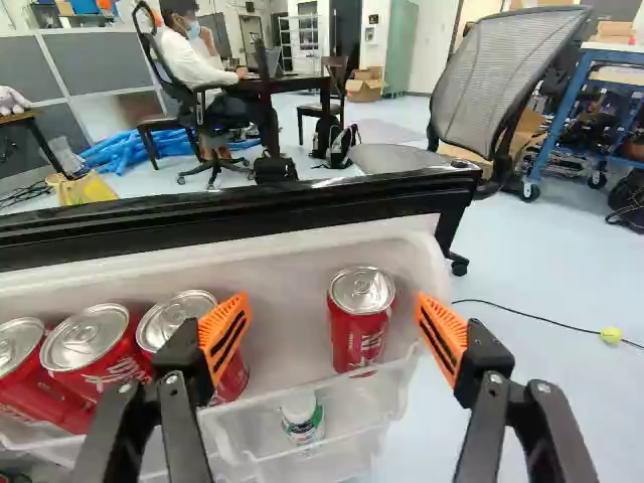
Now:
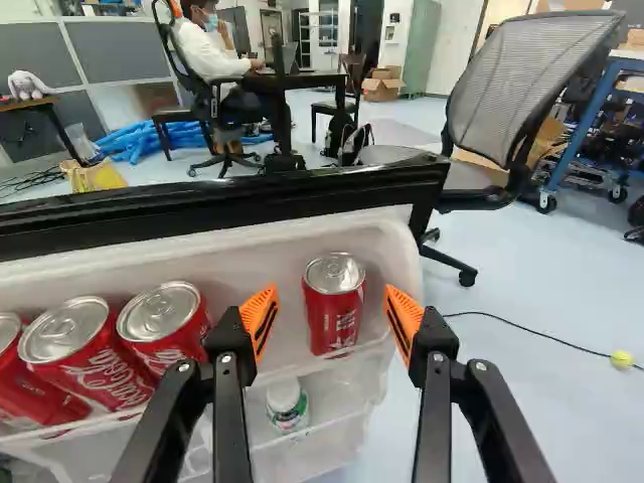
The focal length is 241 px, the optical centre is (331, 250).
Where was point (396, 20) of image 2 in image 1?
[375, 21]
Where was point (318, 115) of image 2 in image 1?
[304, 117]
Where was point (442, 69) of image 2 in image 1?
[422, 68]
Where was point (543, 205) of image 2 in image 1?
[527, 194]
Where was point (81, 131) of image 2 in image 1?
[64, 144]
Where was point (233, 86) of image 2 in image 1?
[218, 92]
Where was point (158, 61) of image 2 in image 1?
[140, 71]
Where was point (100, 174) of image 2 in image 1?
[87, 187]
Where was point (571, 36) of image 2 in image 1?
[543, 31]
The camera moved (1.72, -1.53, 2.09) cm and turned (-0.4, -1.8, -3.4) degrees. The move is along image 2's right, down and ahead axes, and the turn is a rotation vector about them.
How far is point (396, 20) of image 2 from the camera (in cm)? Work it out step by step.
In image 1: (375, 21)
Lens distortion: small
Without the rotation = (375, 21) rotated by (0.4, 1.8, 3.4) degrees = (397, 19)
Disparity in x = 397 - 396 = 1 px, too small to triangulate
Depth by eye: about 508.1 cm
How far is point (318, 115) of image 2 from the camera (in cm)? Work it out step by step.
In image 1: (304, 117)
Lens distortion: small
Without the rotation = (304, 117) rotated by (0.4, 1.8, 3.4) degrees = (320, 114)
Disparity in x = 320 - 318 = 2 px, too small to triangulate
Depth by eye: about 384.1 cm
